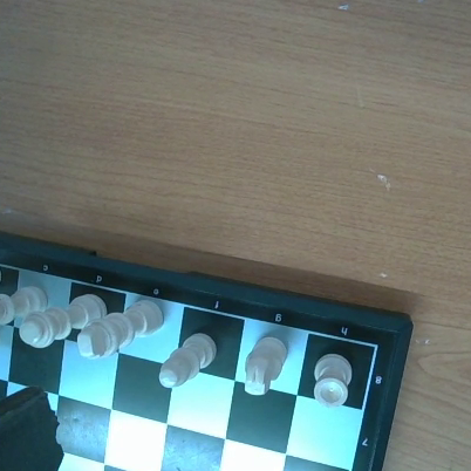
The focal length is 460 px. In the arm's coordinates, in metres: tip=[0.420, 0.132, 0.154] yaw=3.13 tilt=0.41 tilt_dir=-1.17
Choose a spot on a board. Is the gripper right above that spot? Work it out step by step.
Board: pixel (204, 459)
Where the gripper would land: (325, 312)
Offset right in the image ≈ -0.060 m
Offset up in the image ≈ -0.080 m
Image right, in the arm's axes = (cos(yaw), sin(yaw)) = (cos(3.13), sin(3.13)) = (-1.000, 0.012)
Image up, in the arm's axes = (-sin(yaw), cos(yaw)) = (-0.012, -1.000)
Move = offset right × image right + offset up × image up = -0.060 × (-1.000, 0.012) + (-0.080) × (-0.012, -1.000) = (0.061, 0.079) m
Goal = tip + move = (0.420, 0.132) + (0.061, 0.079) = (0.481, 0.211) m
Distance to move = √(0.061² + 0.079²) = 0.100 m
Lined up (within 0.02 m)? 0.100 ≥ 0.02, so no
